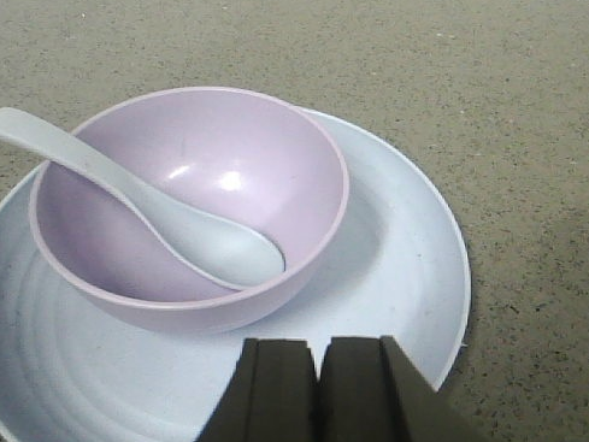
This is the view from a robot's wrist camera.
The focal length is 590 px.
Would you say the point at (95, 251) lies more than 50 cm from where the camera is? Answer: No.
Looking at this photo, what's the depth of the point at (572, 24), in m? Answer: 0.470
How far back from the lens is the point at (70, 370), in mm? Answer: 256
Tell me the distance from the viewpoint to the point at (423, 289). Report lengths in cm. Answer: 27.7
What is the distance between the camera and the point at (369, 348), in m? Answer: 0.105
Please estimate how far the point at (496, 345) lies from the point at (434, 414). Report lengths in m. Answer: 0.205
